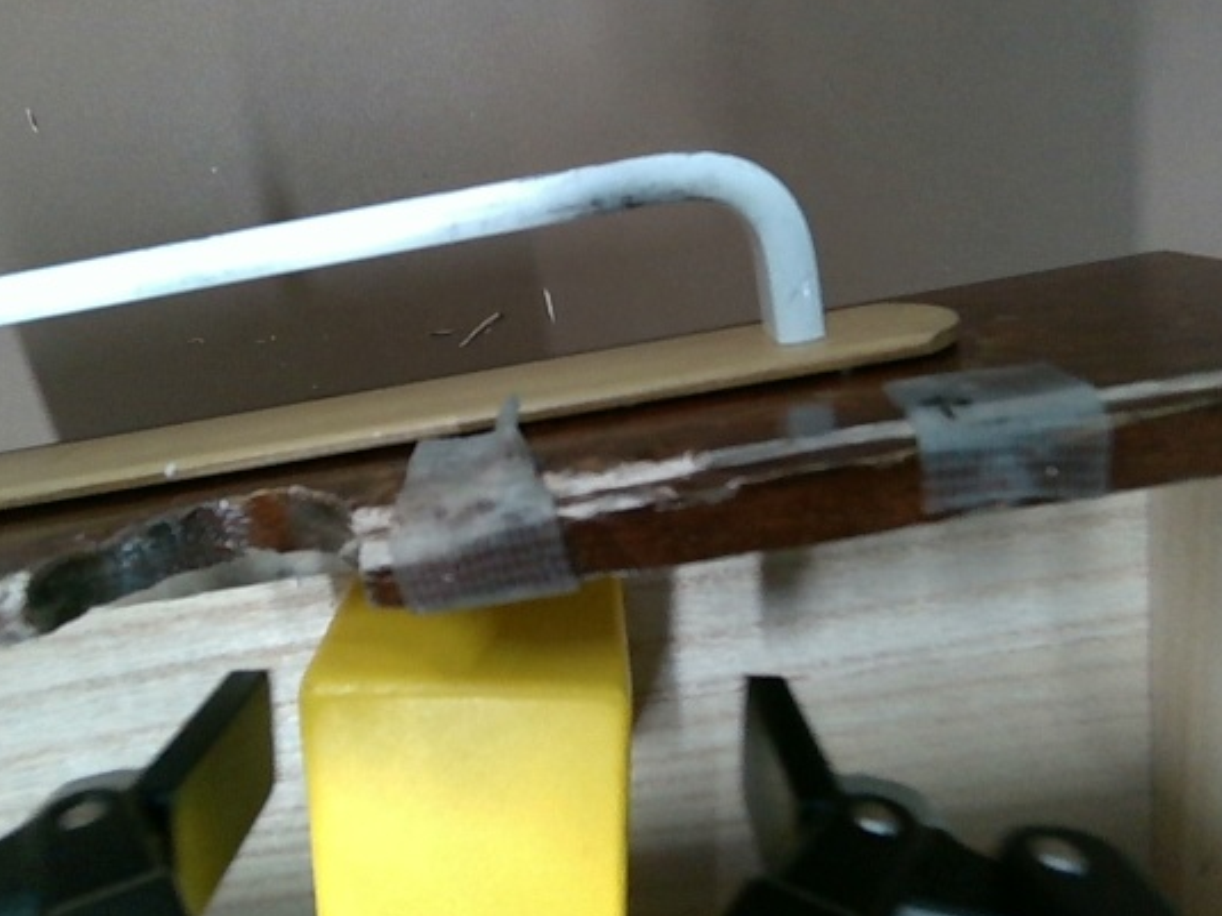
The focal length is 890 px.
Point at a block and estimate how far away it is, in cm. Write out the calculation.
Position in the image: (467, 768)
Opposite edges: (302, 754), (629, 754)
Apparent span = 629 - 302 = 327 px
True span ~ 4.8 cm
Distance from the camera = focal length * true span / apparent span = 890 * 4.8 / 327 = 13.1 cm
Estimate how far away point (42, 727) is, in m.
0.184
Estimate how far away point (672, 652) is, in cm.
17.9
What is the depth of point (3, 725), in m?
0.184
